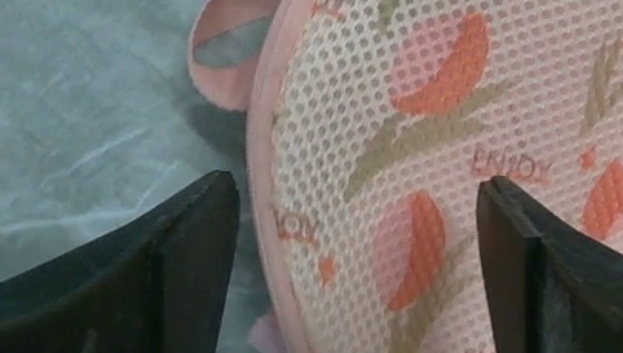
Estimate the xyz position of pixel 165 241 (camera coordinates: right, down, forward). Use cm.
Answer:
(-2.2, 1.0, 10.6)

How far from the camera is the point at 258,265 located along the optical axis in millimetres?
205

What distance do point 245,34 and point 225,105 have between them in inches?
1.06

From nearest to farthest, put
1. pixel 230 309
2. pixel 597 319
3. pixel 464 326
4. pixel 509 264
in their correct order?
pixel 597 319
pixel 509 264
pixel 464 326
pixel 230 309

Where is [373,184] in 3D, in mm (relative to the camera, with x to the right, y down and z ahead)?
(16, 2, 164)

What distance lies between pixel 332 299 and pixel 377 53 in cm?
5.9

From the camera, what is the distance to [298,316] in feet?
0.500

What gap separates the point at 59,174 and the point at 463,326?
0.115 metres

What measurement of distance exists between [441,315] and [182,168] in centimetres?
8.2

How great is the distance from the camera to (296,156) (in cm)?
15.5

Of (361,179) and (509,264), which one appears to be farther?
(361,179)

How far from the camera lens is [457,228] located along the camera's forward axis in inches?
6.76

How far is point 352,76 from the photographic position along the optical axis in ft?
0.523

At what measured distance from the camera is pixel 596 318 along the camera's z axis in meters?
0.068

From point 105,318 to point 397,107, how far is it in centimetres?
9.6

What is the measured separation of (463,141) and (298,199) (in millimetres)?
45

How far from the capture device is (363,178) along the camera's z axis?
162 millimetres

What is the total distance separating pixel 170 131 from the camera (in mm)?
192

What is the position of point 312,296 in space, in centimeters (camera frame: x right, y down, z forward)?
(0.1, 2.7, 15.4)

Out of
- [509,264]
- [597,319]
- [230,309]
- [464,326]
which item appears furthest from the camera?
[230,309]

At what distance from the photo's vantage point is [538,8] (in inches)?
6.18

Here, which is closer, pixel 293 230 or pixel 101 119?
pixel 293 230

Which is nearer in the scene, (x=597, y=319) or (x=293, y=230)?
(x=597, y=319)
